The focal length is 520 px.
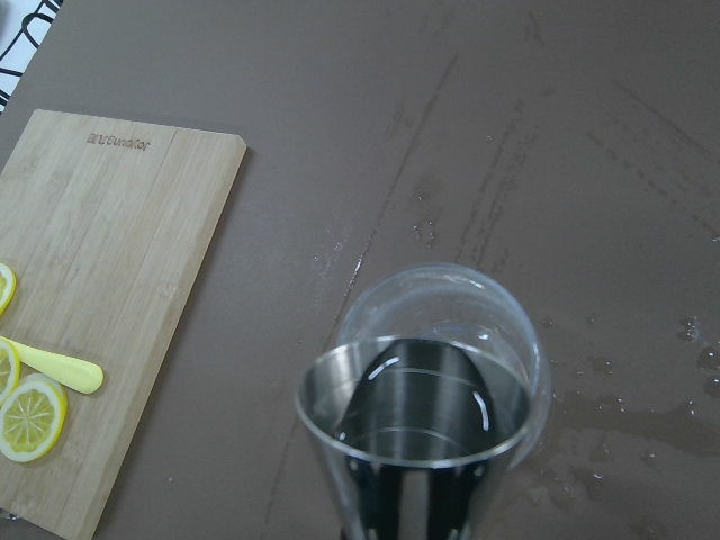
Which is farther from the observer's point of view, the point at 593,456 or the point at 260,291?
the point at 260,291

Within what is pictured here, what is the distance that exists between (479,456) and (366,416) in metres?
0.044

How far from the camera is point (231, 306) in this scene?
1.337ft

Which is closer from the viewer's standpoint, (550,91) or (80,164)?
(550,91)

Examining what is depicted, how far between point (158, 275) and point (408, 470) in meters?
0.325

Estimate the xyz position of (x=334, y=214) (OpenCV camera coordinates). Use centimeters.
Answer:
(-2.1, -4.6, 41.3)

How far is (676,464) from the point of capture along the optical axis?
302mm

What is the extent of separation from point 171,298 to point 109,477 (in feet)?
0.442

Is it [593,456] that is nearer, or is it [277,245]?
[593,456]

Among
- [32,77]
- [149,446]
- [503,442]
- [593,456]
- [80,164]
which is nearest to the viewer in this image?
[503,442]

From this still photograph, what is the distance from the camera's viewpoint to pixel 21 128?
1.745ft

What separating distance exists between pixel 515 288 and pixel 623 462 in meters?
0.124

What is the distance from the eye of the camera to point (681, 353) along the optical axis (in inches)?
12.64

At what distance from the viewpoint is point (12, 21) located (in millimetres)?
706

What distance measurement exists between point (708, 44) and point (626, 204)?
14.6 cm

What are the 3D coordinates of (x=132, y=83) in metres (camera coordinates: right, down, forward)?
(-0.227, -0.188, 0.518)

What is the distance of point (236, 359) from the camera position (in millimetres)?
391

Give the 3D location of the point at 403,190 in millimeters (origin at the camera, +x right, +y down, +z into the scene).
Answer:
(33, -64, 405)

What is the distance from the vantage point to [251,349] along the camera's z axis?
15.39 inches

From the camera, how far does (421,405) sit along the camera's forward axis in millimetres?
179

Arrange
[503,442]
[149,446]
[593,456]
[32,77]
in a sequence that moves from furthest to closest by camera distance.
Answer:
[32,77] → [149,446] → [593,456] → [503,442]

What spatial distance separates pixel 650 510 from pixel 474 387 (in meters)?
0.198

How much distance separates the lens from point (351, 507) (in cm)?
15.6
